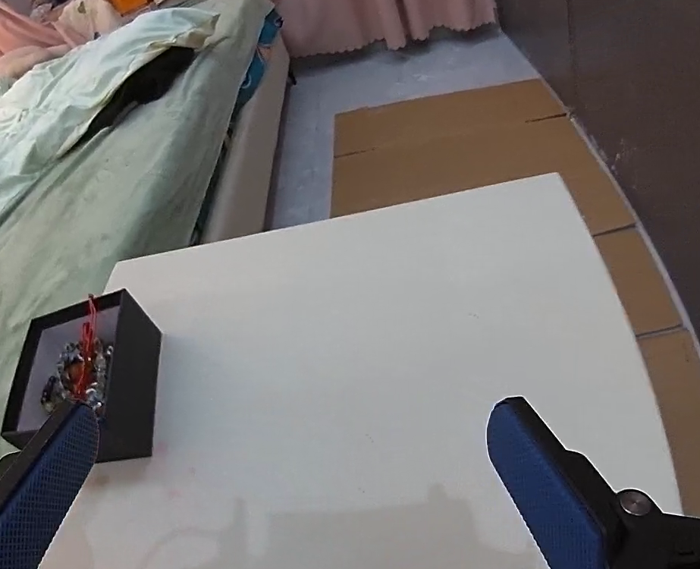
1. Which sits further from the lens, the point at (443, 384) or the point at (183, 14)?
The farther one is the point at (183, 14).
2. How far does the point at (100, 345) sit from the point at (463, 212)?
12 inches or so.
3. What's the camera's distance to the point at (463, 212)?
Maybe 15 inches.
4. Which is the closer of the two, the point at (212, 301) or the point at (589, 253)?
Looks like the point at (589, 253).
